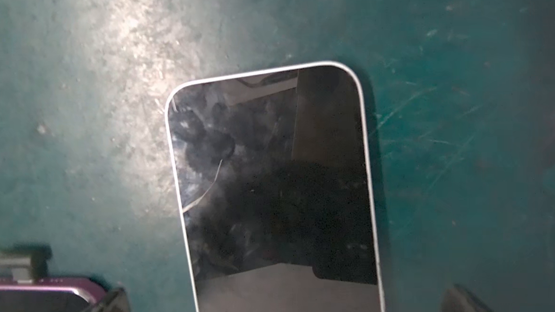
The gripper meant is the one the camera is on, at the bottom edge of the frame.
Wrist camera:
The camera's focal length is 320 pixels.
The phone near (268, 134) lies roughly six centimetres from the fingertips.
